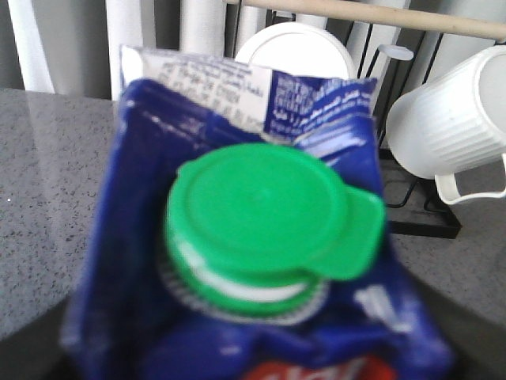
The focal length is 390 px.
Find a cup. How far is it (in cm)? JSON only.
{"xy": [447, 126], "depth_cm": 28.2}
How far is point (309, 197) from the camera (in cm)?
7.1
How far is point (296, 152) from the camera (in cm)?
7.7
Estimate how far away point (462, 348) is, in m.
0.065
